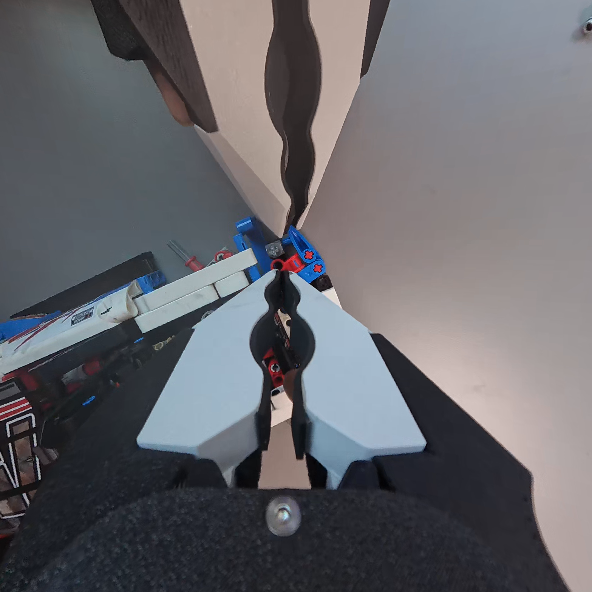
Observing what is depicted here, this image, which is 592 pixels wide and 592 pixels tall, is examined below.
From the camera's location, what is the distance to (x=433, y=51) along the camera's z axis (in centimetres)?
15.0

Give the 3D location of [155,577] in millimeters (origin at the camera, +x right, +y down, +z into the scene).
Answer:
(-20, 40, 41)

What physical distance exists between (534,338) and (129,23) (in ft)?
0.76

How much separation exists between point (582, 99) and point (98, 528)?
0.24 metres

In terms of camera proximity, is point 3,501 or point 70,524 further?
point 3,501

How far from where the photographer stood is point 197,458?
61 millimetres

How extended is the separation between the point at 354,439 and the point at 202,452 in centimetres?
3.2

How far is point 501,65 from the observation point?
151 mm

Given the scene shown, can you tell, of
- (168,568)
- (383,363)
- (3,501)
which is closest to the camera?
(168,568)

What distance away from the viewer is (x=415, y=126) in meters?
0.16

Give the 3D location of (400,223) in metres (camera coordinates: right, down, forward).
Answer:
(0.057, -0.039, 0.170)

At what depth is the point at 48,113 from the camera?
157 millimetres

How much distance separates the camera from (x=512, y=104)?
6.11 inches

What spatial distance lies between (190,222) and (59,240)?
0.08 m

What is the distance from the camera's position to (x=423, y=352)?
0.621 ft

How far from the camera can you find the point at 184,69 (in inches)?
3.06

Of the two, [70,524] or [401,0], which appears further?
[401,0]

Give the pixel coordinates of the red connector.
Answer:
(289, 263)
